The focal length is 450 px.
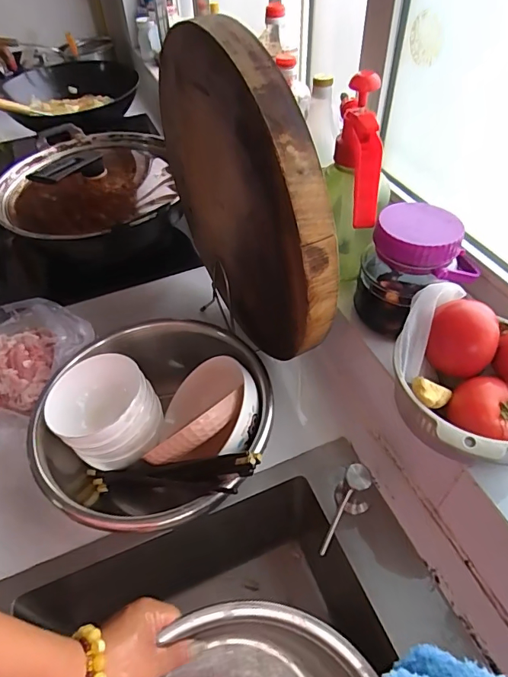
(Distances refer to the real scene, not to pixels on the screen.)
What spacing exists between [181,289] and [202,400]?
29.1 centimetres

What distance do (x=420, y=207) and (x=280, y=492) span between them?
1.254 feet

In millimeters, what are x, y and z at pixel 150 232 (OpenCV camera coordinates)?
(-175, -180, 751)

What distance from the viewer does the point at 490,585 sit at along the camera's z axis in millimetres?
490

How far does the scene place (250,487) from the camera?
56.5 centimetres

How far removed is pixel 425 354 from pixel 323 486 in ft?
0.71

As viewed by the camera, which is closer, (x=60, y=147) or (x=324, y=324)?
(x=324, y=324)

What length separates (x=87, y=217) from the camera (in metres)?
0.79

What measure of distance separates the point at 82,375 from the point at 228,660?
38.5 centimetres

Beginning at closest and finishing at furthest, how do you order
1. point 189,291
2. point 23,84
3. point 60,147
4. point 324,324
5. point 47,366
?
point 324,324, point 47,366, point 189,291, point 60,147, point 23,84

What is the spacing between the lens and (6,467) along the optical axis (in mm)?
587

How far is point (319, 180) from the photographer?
15.07 inches

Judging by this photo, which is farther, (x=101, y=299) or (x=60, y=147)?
(x=60, y=147)

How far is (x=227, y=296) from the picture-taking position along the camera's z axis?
0.69 m

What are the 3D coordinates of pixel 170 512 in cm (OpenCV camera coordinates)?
(-7.9, 16.4, 43.6)

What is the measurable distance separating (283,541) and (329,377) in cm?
25.8

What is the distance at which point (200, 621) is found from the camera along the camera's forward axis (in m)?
0.48

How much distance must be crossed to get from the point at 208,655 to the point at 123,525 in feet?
0.81

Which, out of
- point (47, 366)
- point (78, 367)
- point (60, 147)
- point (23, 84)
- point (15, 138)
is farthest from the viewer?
point (15, 138)

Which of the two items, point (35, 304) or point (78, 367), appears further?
point (35, 304)

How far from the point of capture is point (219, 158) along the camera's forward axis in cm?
50.4

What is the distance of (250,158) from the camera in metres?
0.43

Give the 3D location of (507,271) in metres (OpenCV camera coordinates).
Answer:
(0.290, -0.078, 0.515)
